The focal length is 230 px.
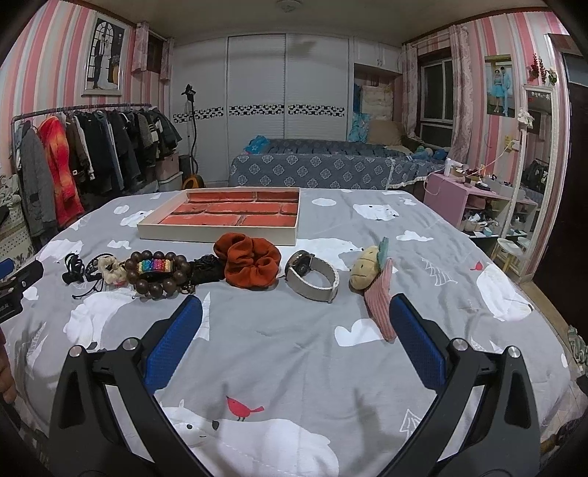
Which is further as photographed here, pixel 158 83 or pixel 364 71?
pixel 364 71

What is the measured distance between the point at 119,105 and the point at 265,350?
2628 mm

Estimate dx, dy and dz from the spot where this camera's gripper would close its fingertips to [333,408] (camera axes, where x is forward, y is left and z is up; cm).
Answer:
(1.4, -3.1, -10.7)

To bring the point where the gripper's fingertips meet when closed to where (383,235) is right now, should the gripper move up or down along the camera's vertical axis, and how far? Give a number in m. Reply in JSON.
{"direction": "up", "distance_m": 0.033}

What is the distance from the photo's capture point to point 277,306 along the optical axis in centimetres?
25.7

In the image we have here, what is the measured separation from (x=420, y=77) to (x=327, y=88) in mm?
1582

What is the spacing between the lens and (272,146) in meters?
2.990

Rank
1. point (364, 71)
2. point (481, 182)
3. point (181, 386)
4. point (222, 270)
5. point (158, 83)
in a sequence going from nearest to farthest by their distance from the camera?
point (181, 386)
point (222, 270)
point (481, 182)
point (158, 83)
point (364, 71)

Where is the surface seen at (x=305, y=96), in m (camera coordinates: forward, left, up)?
(3.131, -0.196, 2.183)

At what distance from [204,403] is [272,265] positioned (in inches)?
7.18

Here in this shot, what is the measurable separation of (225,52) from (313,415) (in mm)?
4113

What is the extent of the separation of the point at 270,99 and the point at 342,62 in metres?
1.354

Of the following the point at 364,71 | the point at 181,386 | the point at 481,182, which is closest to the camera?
the point at 181,386

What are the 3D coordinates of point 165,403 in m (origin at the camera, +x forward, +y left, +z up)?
(0.132, 0.112, -0.148)

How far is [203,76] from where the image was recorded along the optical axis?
2.822 m

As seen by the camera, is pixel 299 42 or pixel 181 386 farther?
pixel 299 42

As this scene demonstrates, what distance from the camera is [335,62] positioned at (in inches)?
111.86

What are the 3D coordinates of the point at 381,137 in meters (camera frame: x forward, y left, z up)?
(3.391, -1.488, 1.637)

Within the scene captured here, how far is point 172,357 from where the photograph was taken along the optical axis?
2.77 inches

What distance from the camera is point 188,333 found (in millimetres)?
88

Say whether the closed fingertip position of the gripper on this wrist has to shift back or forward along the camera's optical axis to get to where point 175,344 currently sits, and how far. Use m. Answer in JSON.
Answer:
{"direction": "back", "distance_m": 0.054}

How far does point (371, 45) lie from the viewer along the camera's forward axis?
2655mm

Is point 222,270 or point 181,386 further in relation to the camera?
point 222,270

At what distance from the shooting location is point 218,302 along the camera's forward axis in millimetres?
258

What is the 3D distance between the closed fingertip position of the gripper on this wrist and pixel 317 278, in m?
0.183

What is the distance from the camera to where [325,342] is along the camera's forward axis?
0.685ft

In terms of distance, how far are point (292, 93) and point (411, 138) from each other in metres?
2.006
